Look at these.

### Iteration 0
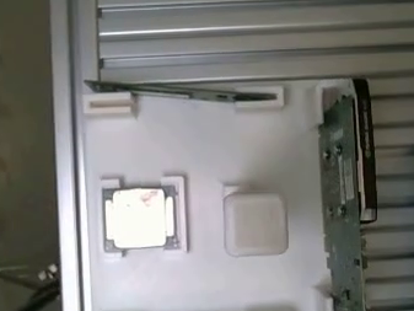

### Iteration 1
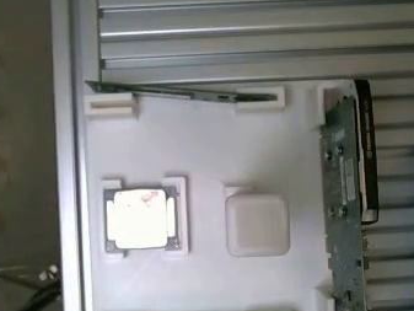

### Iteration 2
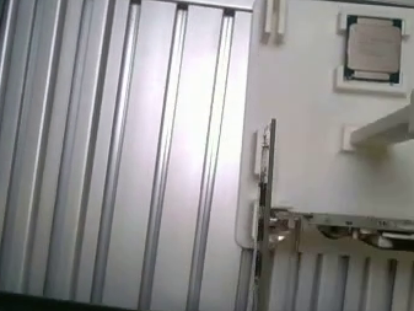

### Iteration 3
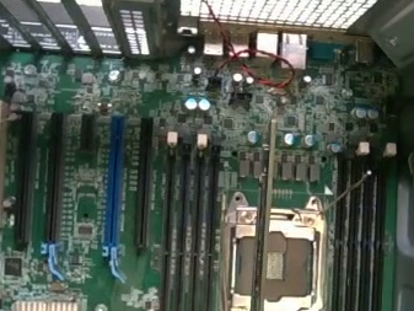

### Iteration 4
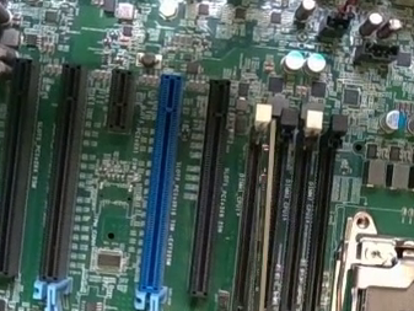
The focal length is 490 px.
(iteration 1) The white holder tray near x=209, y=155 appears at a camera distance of 36.5 cm.
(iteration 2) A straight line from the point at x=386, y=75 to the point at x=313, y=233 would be 13.8 cm long.
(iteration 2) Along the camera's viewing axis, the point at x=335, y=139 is 39.0 cm out.
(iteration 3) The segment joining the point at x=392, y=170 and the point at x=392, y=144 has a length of 2.6 cm.
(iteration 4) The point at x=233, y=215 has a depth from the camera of 20.9 cm.
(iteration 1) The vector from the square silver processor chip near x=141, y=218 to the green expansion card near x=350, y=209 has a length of 14.5 cm.
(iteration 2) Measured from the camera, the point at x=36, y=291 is 38.8 cm away.
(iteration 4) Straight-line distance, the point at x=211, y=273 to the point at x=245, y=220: 2.7 cm.
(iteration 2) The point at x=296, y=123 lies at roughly 39.2 cm from the camera.
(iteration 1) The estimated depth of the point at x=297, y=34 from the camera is 38.2 cm.
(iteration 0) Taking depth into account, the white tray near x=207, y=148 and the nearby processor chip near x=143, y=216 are 7.0 cm apart.
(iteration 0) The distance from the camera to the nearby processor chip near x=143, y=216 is 34.8 cm.
